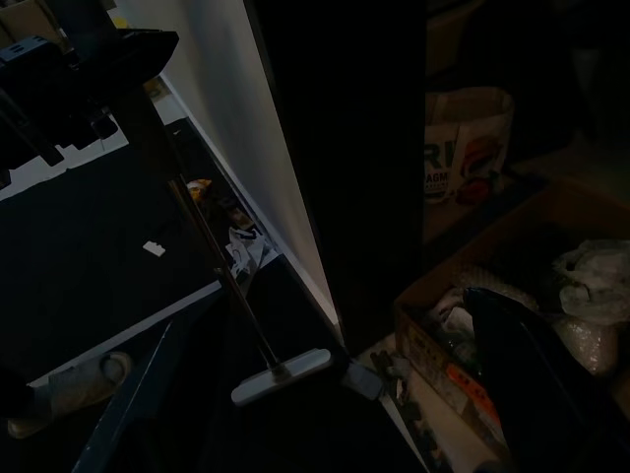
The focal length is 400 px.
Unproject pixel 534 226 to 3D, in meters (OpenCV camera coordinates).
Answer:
(0.438, -0.018, 0.797)

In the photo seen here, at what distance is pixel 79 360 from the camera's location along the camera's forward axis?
0.930 m

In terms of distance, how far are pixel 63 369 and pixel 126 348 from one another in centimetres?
15.4

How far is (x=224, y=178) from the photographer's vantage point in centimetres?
123.7

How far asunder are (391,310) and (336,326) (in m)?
0.111

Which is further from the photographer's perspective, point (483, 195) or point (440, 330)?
point (483, 195)

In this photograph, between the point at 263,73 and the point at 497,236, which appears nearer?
the point at 263,73

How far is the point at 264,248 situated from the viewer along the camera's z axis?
1006 millimetres

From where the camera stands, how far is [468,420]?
635 millimetres

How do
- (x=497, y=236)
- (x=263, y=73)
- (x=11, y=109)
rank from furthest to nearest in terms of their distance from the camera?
(x=497, y=236) → (x=263, y=73) → (x=11, y=109)

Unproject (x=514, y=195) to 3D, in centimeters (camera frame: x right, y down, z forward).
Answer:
(46.1, -9.2, 92.4)

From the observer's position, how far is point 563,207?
78.9 centimetres

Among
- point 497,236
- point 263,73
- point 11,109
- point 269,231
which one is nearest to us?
point 11,109

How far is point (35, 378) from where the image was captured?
2.994 ft

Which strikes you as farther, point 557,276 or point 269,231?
point 269,231

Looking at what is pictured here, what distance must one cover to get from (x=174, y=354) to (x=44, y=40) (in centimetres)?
25.4

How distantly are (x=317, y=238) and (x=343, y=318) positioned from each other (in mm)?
205

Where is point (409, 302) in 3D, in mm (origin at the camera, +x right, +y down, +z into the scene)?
(163, 118, 698)

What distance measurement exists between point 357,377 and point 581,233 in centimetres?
52.2

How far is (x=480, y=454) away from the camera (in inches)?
24.46

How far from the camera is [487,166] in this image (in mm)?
876

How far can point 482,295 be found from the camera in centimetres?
10.5

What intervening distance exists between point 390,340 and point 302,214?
1.193 ft
